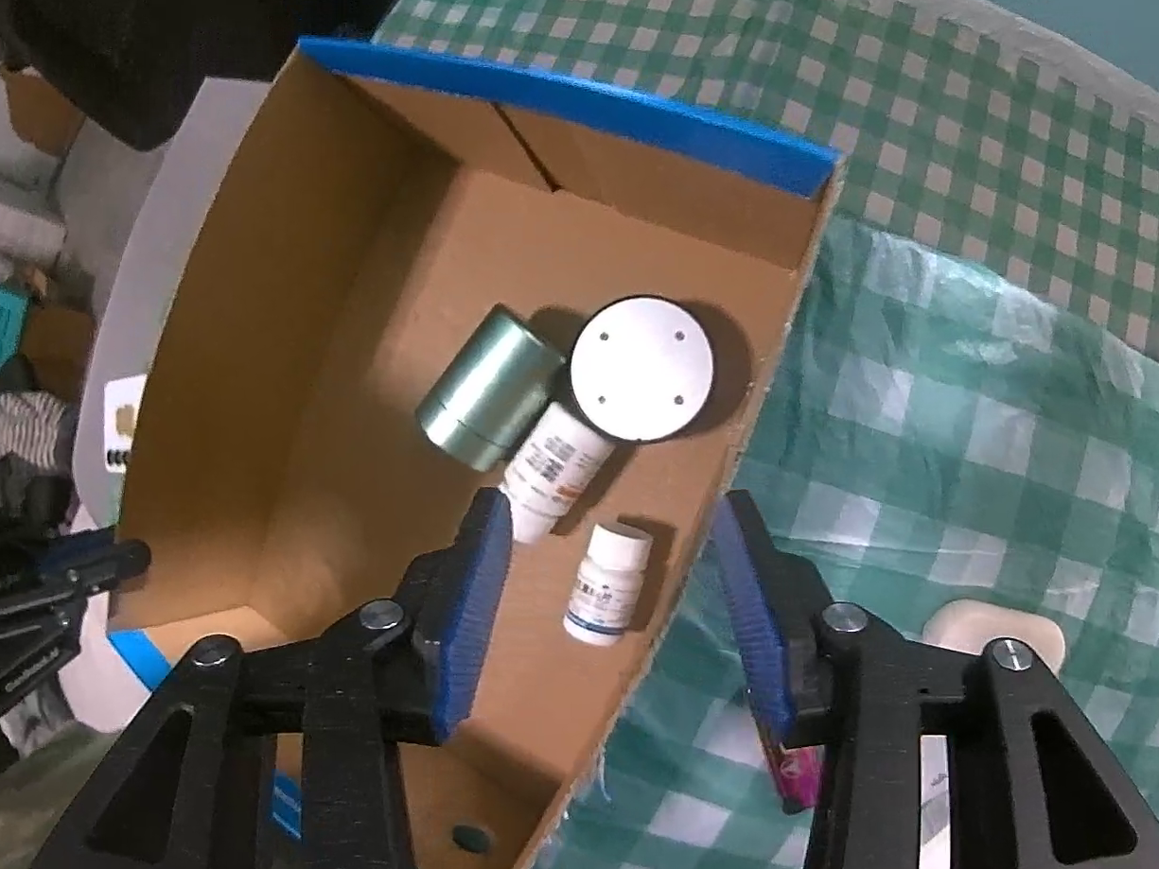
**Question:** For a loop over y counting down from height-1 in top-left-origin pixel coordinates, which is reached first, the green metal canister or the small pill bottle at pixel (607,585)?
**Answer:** the small pill bottle

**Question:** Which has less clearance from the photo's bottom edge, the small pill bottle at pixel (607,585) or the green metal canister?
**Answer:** the small pill bottle

